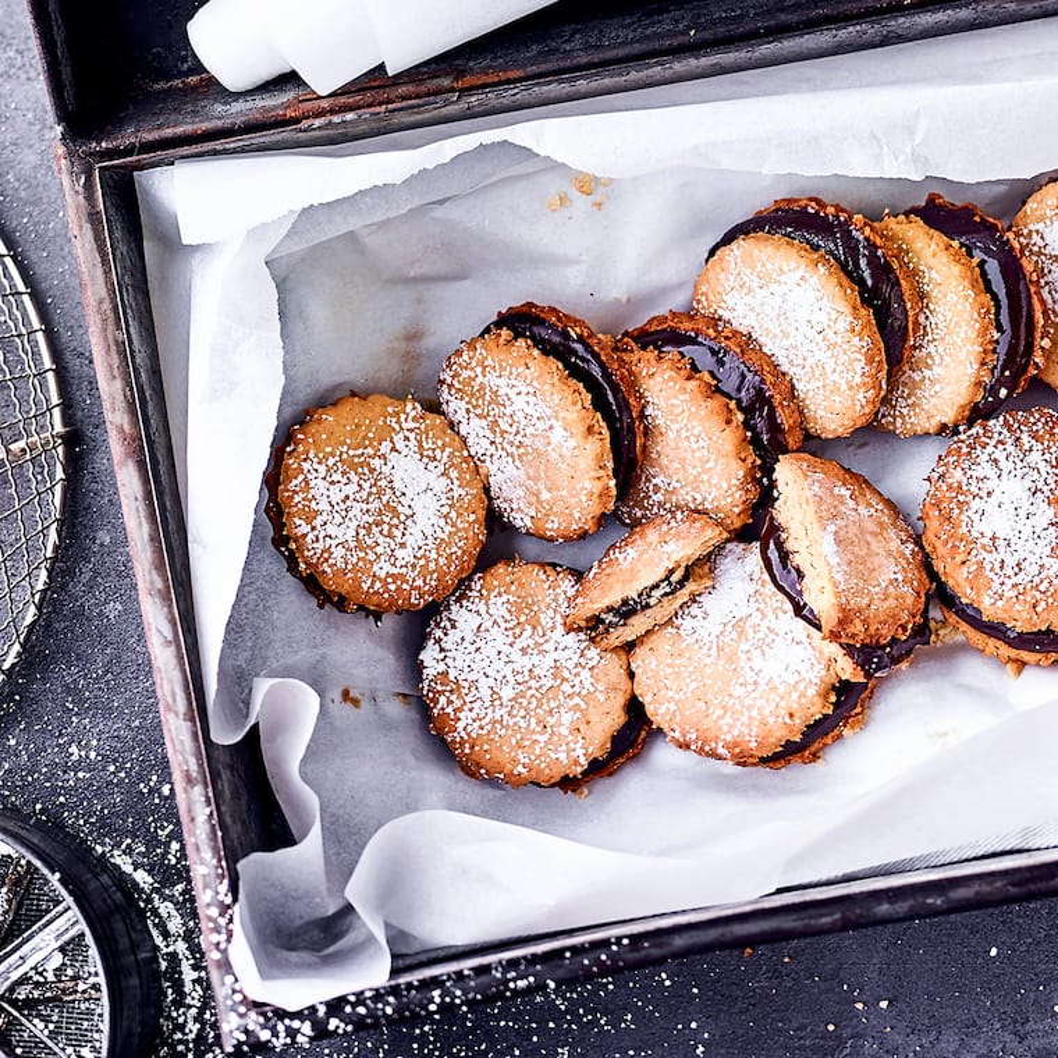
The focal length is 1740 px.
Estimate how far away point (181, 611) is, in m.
0.395
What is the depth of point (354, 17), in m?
0.391
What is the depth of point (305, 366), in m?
0.428
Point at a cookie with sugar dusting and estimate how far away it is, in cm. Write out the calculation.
Pixel: (745, 671)
Endpoints: (659, 627), (854, 730)
Apparent size = √((854 - 659)² + (730 - 627)²) = 221 px
True size ≈ 5.4 cm
Distance from the camera = focal length · true size / apparent size = 1740 · 5.4 / 221 = 42.5 cm
